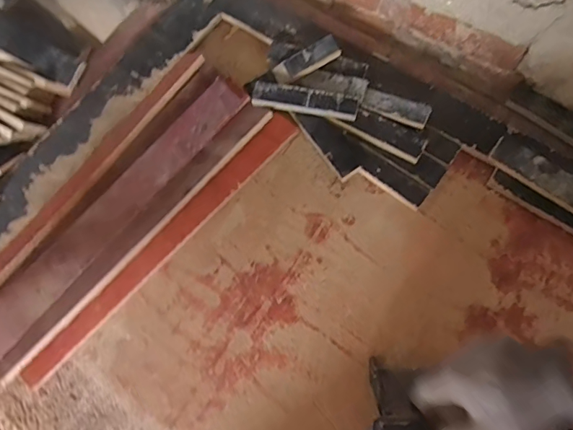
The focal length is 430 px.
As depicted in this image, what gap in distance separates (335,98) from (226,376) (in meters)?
0.428

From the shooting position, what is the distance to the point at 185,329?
587mm

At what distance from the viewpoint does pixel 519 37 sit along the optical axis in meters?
0.647

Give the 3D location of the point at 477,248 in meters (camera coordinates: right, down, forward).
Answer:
(0.279, 0.049, 0.634)

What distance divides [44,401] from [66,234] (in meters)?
0.218

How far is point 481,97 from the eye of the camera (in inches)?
29.31

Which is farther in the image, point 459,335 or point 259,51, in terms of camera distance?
point 259,51

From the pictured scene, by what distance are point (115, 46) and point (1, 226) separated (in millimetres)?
340

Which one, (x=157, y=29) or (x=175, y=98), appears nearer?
(x=175, y=98)

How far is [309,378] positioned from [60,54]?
60.5cm

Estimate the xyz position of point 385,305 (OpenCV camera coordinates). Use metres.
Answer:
(0.136, 0.125, 0.600)

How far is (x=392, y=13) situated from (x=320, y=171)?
12.12 inches

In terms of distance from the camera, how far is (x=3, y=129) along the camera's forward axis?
63.9cm

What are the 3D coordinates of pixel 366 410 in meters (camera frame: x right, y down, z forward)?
(0.102, 0.249, 0.552)

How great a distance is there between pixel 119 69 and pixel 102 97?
0.057 m

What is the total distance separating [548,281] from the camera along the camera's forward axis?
61.7 centimetres

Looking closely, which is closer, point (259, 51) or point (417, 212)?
point (417, 212)

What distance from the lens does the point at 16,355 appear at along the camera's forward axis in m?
0.553

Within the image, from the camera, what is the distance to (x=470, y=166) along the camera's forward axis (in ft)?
2.250

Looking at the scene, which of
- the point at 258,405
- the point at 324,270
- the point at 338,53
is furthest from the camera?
the point at 338,53

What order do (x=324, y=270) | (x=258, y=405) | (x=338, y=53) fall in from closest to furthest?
(x=258, y=405)
(x=324, y=270)
(x=338, y=53)

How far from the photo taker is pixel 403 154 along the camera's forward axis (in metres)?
0.660

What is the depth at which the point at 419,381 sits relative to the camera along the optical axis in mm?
435
